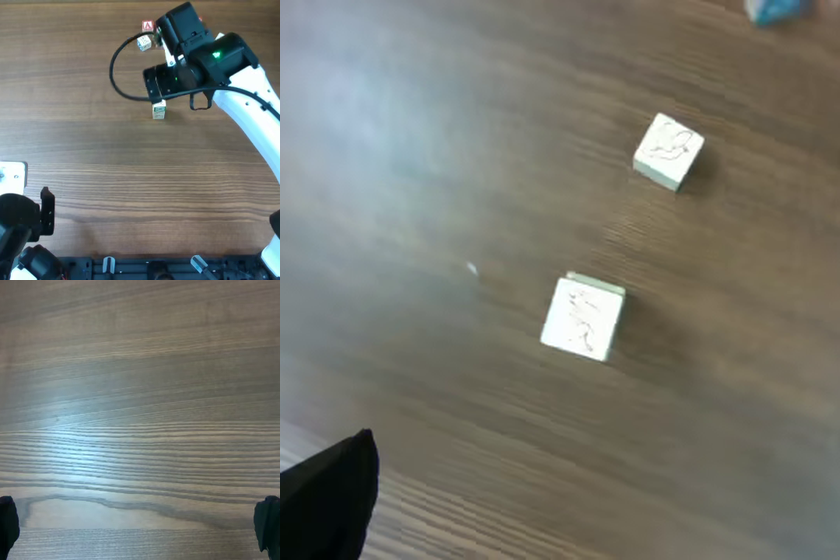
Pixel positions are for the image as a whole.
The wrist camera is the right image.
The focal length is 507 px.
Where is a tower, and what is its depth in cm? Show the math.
Pixel: (584, 318)
Edges: (549, 305), (616, 326)
Apparent span = √((616 − 549)² + (326 − 305)²) = 70 px
Actual span ≈ 3.1 cm
Distance from the camera = focal length × actual span ÷ apparent span = 507 × 3.1 ÷ 70 = 22.5 cm
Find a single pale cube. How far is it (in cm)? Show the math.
Pixel: (669, 151)
Edges: (652, 177), (682, 125)
Apparent span = √((682 − 652)² + (177 − 125)²) = 60 px
Actual span ≈ 3.4 cm
Distance from the camera = focal length × actual span ÷ apparent span = 507 × 3.4 ÷ 60 = 28.7 cm
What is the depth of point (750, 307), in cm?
31.5
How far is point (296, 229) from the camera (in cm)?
31.8
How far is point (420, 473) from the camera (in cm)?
31.6
